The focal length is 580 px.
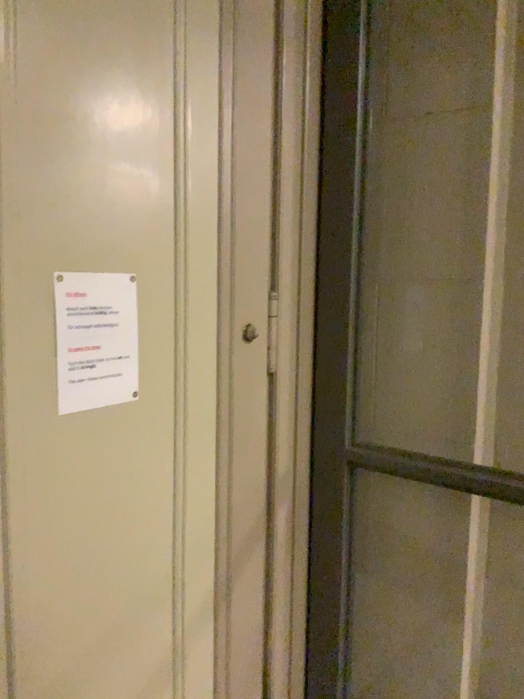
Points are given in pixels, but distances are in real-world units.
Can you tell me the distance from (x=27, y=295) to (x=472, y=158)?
4.44 feet

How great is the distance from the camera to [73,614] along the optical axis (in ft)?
4.14

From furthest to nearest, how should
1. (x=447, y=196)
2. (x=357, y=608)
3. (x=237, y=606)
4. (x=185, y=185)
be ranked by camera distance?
(x=357, y=608), (x=447, y=196), (x=237, y=606), (x=185, y=185)

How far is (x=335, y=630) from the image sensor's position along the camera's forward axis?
6.49 ft

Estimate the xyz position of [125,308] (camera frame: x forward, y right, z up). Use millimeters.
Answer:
(1306, -305, 75)

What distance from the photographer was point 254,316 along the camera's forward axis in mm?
1661

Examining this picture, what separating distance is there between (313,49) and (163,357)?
1050 millimetres

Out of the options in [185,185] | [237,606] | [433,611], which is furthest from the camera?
[433,611]

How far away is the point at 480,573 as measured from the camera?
1950 millimetres

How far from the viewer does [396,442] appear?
1.95 metres

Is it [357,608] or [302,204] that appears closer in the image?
[302,204]

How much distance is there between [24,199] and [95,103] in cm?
27

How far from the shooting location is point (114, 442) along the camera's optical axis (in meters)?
1.32

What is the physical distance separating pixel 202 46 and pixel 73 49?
0.36 meters

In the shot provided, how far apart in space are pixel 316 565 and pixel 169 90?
1.50 m

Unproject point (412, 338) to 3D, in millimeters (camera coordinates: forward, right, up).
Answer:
(1902, 496, 11)

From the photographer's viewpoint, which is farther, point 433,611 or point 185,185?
point 433,611

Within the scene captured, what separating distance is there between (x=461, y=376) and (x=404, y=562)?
66 cm

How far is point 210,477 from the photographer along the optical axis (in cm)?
156

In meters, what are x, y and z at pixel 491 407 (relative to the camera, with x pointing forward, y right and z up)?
(1.80, 0.72, -0.20)

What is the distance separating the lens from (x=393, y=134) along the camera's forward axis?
6.12ft

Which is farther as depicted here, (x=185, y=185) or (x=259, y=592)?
(x=259, y=592)

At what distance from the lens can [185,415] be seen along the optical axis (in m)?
1.46
